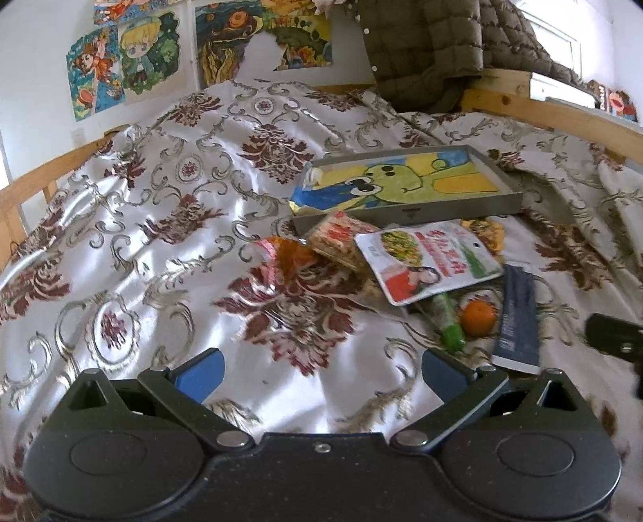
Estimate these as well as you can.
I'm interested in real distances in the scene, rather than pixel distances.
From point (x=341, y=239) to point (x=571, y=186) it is 38.0 cm.
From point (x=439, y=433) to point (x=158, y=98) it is 130.1 cm.
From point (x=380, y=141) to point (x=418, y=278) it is 51.4 cm.
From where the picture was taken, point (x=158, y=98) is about 94.8 cm away.
